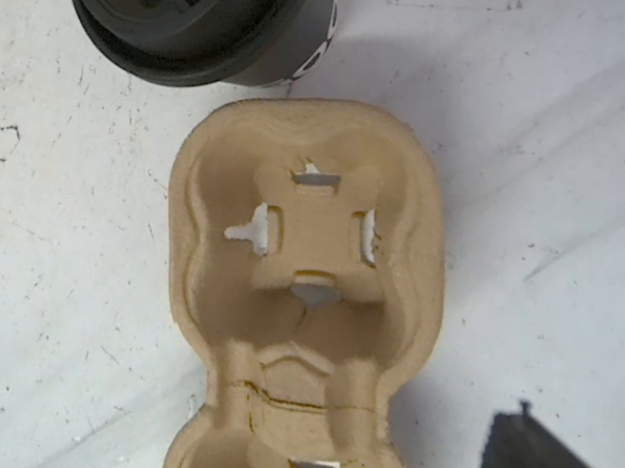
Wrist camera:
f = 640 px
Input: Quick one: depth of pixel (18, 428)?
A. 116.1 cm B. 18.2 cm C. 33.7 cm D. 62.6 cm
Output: C
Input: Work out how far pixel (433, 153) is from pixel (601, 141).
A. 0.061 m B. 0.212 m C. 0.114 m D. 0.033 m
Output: A
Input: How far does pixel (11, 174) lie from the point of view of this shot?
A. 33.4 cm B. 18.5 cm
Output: A
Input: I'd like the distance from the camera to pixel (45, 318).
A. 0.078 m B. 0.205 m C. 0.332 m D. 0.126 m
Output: C
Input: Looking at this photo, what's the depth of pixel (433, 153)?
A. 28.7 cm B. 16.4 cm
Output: A
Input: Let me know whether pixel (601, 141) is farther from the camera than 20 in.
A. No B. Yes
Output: A
